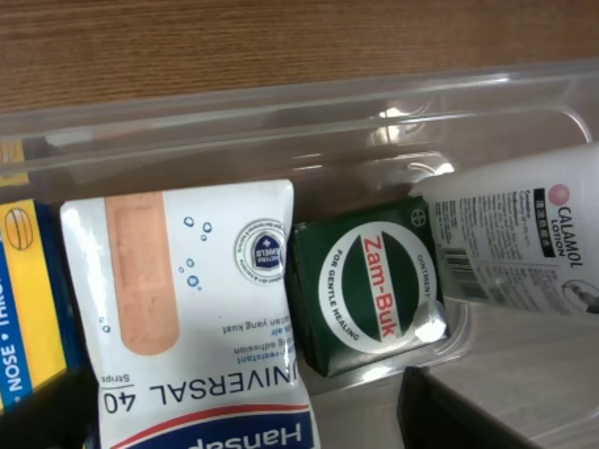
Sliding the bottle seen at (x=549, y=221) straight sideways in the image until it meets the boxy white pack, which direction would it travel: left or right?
left

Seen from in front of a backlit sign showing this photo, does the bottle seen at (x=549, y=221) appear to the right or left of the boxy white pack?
right

